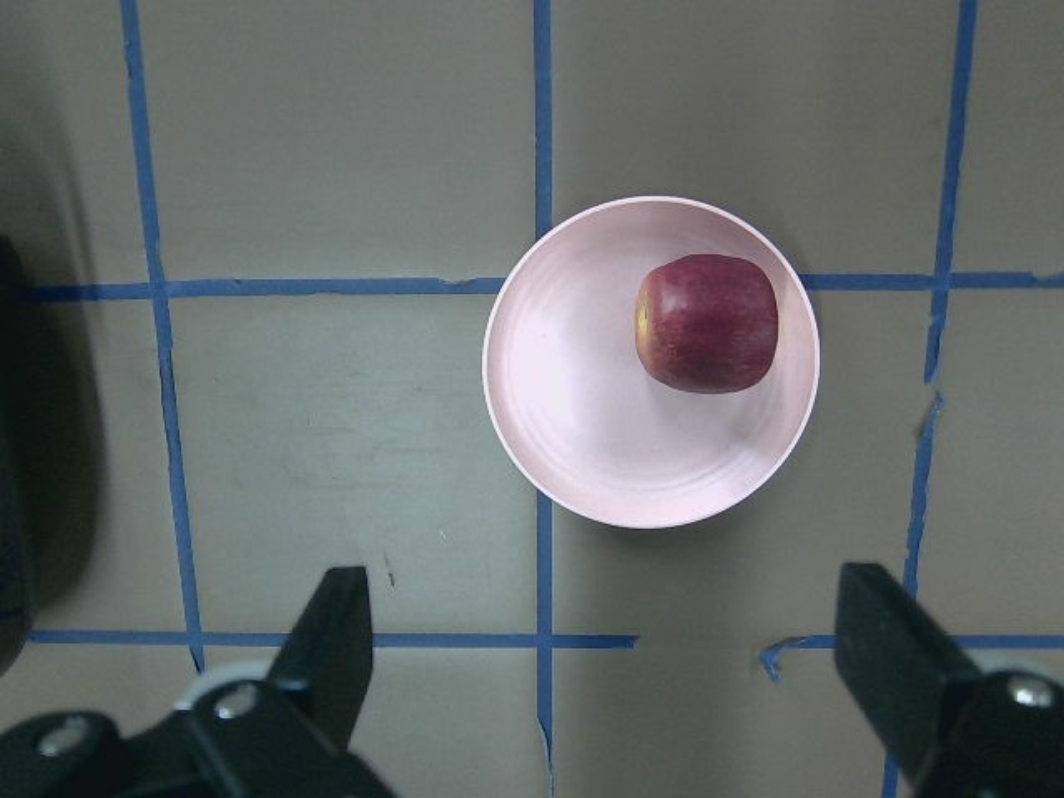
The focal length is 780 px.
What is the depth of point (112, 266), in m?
0.477
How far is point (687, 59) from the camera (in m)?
0.445
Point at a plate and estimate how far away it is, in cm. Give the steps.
Location: (634, 453)
Opposite edges: (482, 362), (818, 362)
Size in the image = 818 − 482 = 336 px
Actual size ≈ 19.5 cm
Depth = focal length × actual size / size in the image = 780 × 19.5 / 336 = 45.3 cm
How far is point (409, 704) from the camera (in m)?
0.533
